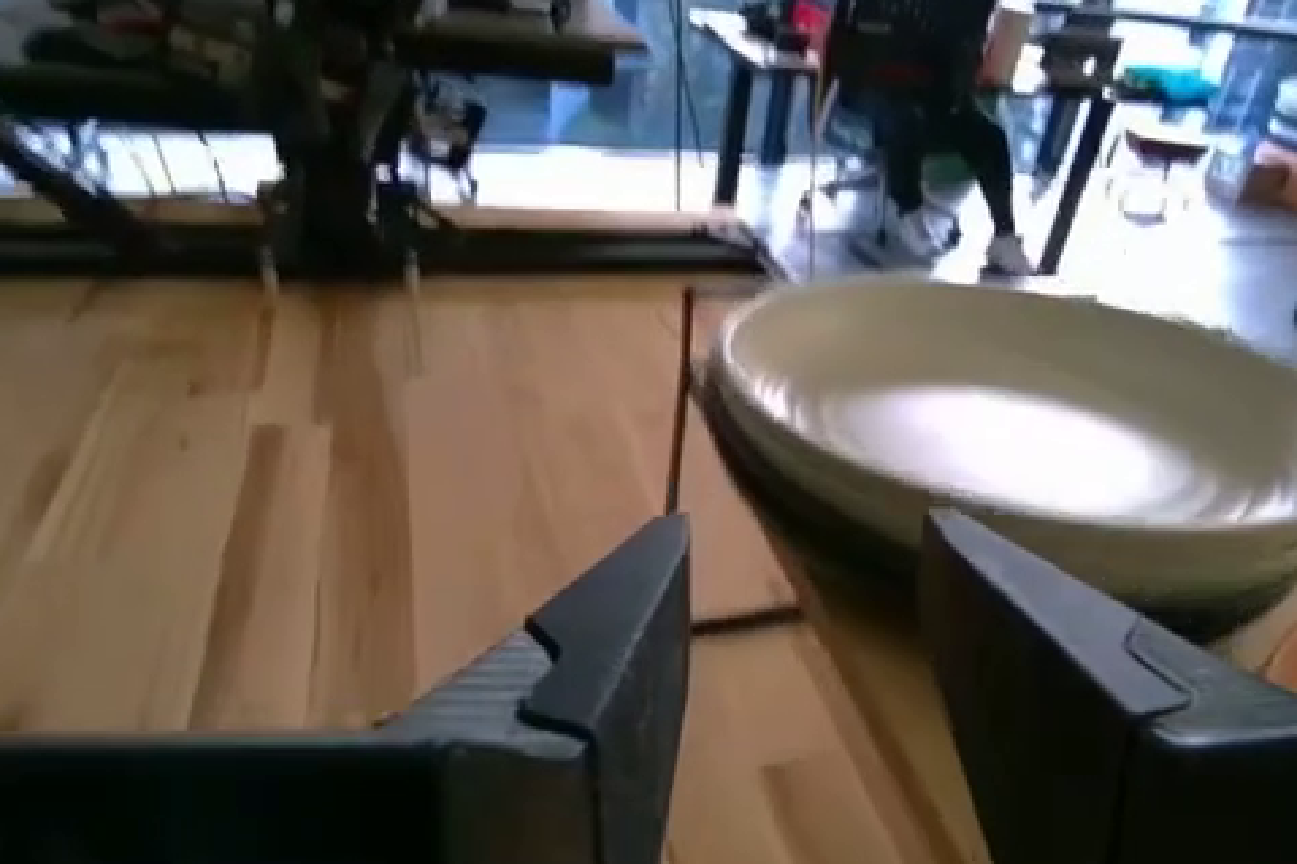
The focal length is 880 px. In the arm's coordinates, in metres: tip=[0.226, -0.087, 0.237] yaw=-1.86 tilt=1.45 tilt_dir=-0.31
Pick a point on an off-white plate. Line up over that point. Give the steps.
Off-white plate: at (1038, 423)
Spot straight below the gripper: below the image
Error right in the image: about 0.115 m
Error up in the image: about 0.192 m
Image right, in the arm's axes = (cos(yaw), sin(yaw)) = (cos(-1.86), sin(-1.86)) = (-0.285, -0.958)
Image up, in the arm's axes = (-sin(yaw), cos(yaw)) = (0.958, -0.285)
Move = error right * image right + error up * image up = 0.115 * (-0.285, -0.958) + 0.192 * (0.958, -0.285) = (0.151, -0.165) m
Target = tip + move = (0.226, -0.087) + (0.151, -0.165) = (0.377, -0.252) m
Length of the move = sqrt(0.151^2 + (-0.165)^2) = 0.224 m
Lined up before moving (within 0.02 m)? 0.224 >= 0.02, so no
